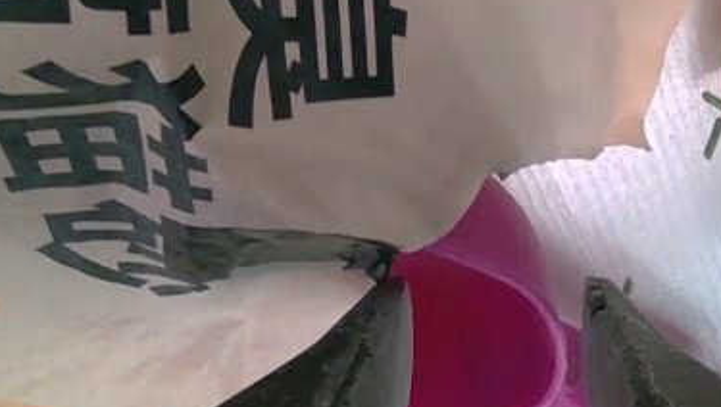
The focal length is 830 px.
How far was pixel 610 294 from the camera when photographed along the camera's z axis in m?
0.126

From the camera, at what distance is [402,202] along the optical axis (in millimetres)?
149

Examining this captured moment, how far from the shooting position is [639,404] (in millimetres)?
85

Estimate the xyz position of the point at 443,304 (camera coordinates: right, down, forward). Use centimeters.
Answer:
(1.8, 2.2, 17.8)

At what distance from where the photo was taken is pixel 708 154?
0.603 feet

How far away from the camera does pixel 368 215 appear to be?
0.488ft

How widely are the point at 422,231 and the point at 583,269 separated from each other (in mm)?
65

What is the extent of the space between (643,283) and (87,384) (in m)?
0.138

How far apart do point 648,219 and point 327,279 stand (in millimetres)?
78

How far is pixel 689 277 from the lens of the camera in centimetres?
20.3

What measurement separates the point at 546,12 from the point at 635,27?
0.077ft

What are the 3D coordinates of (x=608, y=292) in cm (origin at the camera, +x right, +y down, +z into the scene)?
(4.0, 1.4, 12.9)

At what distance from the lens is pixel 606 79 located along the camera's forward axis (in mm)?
156

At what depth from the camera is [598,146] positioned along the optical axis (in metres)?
0.162

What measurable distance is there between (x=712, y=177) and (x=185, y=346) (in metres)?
0.131

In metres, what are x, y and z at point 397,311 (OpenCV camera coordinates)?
(0.006, 0.016, 0.126)

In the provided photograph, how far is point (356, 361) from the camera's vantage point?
0.339 ft
